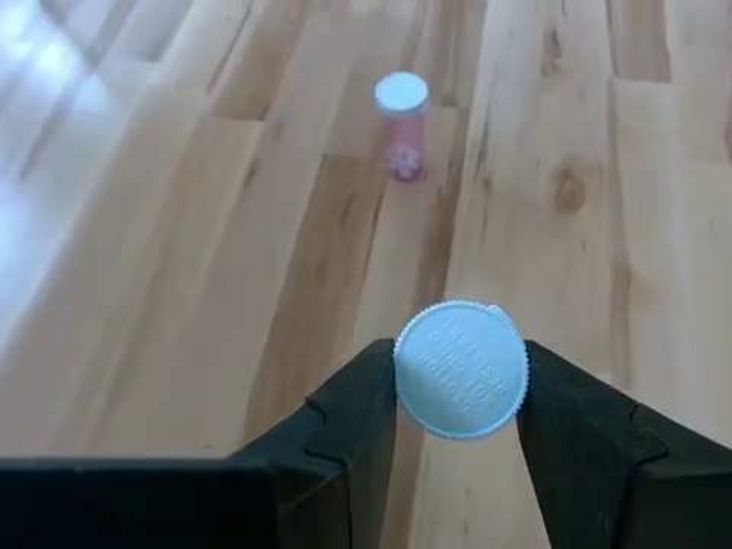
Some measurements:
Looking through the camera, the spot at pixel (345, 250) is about 0.281m away.
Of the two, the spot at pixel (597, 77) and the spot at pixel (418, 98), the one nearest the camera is the spot at pixel (418, 98).
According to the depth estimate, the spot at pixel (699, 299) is 0.245m from the camera.
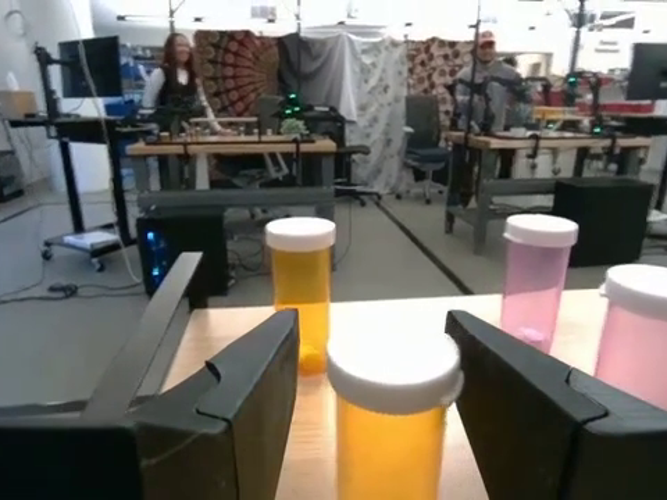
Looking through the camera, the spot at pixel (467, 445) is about 0.147m away.
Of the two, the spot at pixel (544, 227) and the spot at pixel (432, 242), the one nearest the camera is the spot at pixel (544, 227).
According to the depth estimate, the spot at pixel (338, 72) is 3.533m from the camera.
